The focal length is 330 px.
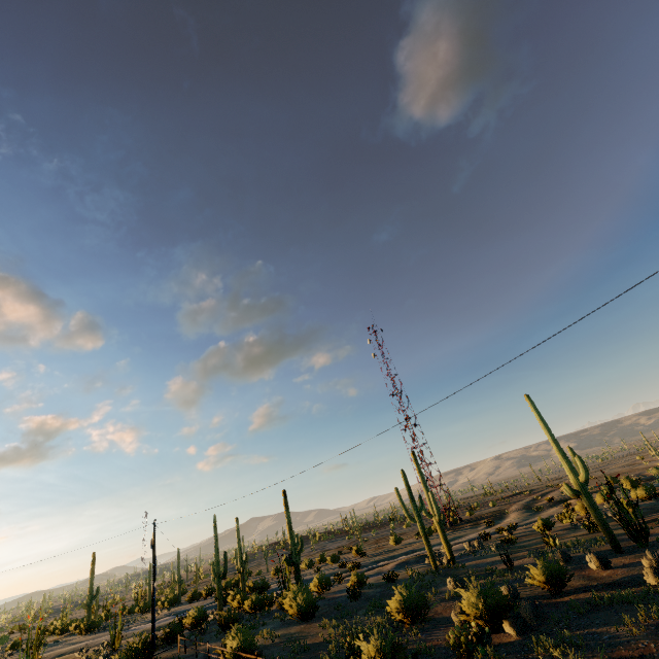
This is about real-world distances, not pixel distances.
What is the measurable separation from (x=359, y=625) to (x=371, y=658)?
33.8 ft

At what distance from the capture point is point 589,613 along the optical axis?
1326 cm

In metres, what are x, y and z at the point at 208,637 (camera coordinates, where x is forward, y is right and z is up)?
(25.92, -9.52, -24.26)

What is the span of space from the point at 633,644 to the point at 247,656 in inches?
624

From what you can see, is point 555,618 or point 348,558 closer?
point 555,618

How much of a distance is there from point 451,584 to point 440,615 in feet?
15.0

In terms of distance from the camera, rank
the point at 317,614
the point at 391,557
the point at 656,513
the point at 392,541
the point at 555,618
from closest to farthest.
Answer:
the point at 555,618 → the point at 317,614 → the point at 656,513 → the point at 391,557 → the point at 392,541

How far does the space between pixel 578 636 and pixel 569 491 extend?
13.8 meters

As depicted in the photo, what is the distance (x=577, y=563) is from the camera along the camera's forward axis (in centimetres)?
2059

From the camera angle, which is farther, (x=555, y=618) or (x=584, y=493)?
(x=584, y=493)

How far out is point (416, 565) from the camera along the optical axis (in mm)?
33750

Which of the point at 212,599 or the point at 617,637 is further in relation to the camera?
the point at 212,599

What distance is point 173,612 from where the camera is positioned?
47.7 m

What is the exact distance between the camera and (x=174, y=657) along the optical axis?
23.0 m

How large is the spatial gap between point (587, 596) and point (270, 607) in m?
26.5

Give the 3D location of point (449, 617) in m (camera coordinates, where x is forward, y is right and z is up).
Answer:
(17.02, 6.19, -14.86)

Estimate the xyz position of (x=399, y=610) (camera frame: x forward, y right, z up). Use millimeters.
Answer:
(17484, 3688, -14889)

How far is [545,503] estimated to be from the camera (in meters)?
72.8

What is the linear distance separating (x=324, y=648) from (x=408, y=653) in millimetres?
5805

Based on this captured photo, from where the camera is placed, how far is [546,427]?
24219 mm

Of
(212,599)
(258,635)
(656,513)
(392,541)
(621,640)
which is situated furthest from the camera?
(392,541)

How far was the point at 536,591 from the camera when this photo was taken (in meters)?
17.5

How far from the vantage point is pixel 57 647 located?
145 feet
